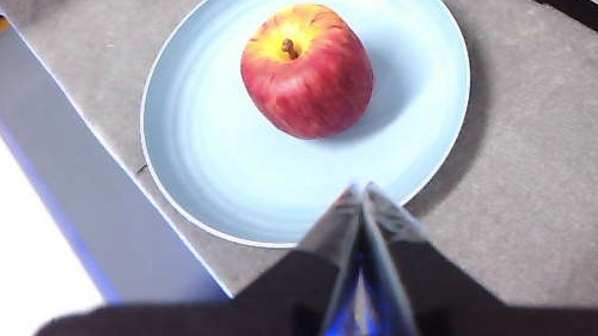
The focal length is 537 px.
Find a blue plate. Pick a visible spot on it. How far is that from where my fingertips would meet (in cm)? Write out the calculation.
Where the fingertips would meet: pixel (362, 200), depth ≈ 13.4 cm
Blue plate: pixel (208, 158), depth ≈ 32.8 cm
Ahead = object depth - fingertip depth = 32.8 - 13.4 = 19.4 cm
Right of the fingertips ≈ -9.3 cm
Down from the fingertips ≈ 1.2 cm
Straight-line distance = √(ahead² + right² + down²) = √(19.4² + (-9.3)² + 1.2²) = 21.5 cm
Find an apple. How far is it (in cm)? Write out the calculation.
Location: (308, 71)
Edges: (265, 21), (350, 124)
Size in the image = √((350 - 265)² + (124 - 21)²) = 134 px
True size ≈ 7.4 cm
Distance = focal length · true size / size in the image = 537 · 7.4 / 134 = 29.7 cm
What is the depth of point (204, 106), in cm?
34.8
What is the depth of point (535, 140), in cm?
30.6
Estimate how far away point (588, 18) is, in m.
0.332
